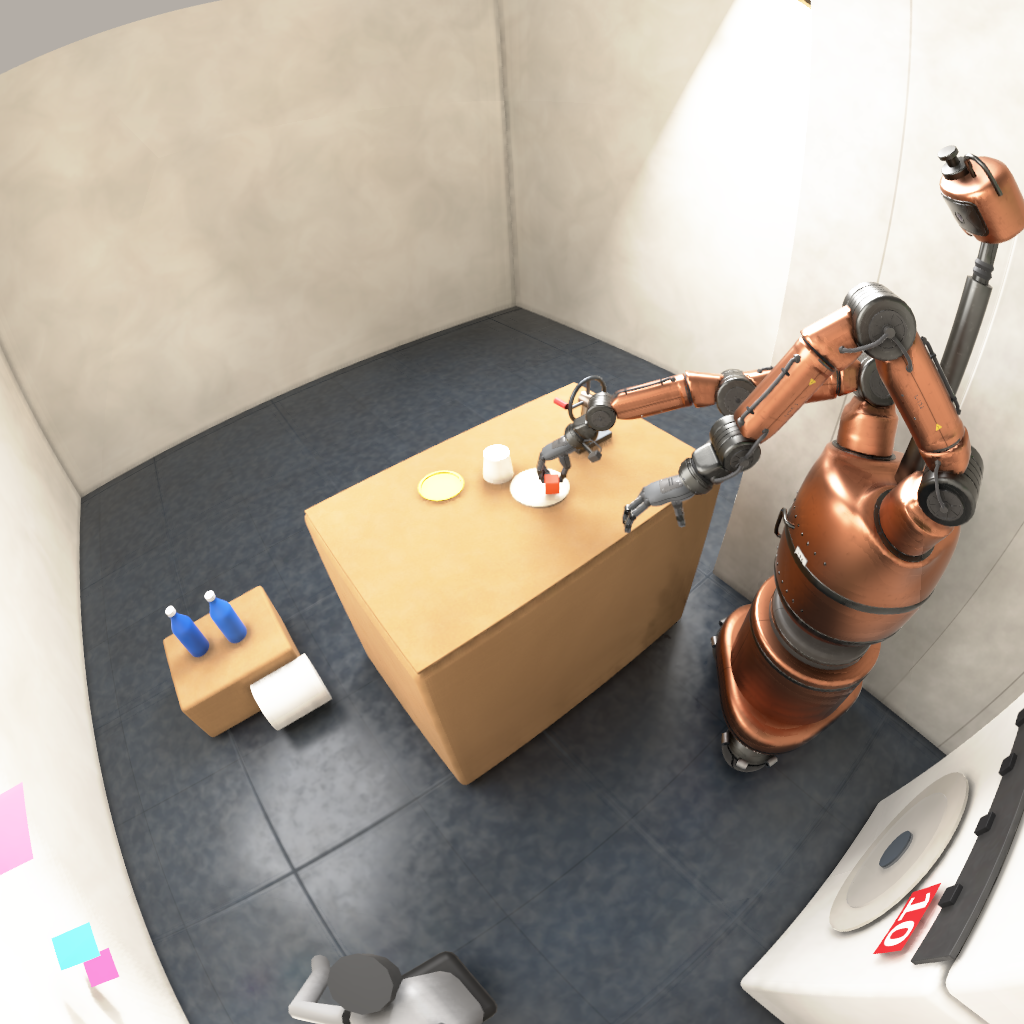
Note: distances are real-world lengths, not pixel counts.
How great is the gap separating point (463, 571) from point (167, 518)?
85.57 inches

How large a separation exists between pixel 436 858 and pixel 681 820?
716mm

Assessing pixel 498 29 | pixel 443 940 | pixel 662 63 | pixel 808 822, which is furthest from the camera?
pixel 498 29

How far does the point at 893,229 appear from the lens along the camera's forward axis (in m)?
0.859

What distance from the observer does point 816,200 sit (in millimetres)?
980

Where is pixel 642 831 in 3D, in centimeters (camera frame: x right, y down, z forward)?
(37.5, 91.9, 128.1)

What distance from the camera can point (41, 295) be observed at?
1.888 metres

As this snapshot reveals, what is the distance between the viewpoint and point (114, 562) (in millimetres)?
2178

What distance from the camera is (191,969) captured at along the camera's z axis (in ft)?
2.999

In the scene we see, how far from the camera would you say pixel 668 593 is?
61.66 inches

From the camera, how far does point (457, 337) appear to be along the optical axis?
3.718 metres

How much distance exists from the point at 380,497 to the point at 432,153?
290.3 cm

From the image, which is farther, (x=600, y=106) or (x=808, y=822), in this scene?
(x=600, y=106)

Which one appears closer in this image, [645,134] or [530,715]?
[530,715]

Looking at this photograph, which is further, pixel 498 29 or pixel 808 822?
pixel 498 29

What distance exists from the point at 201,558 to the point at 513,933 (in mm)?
2048

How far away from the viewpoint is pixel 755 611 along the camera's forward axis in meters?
1.247

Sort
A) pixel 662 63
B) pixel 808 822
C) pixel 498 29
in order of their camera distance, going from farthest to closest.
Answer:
pixel 498 29 → pixel 662 63 → pixel 808 822

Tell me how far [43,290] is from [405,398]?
7.714 feet

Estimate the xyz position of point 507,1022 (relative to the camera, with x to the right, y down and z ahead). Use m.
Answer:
(-0.012, 1.312, 0.890)

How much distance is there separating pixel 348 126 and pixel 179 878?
3.803m

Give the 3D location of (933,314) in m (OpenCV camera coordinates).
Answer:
(0.982, -0.460, 0.880)

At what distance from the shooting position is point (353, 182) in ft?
9.073
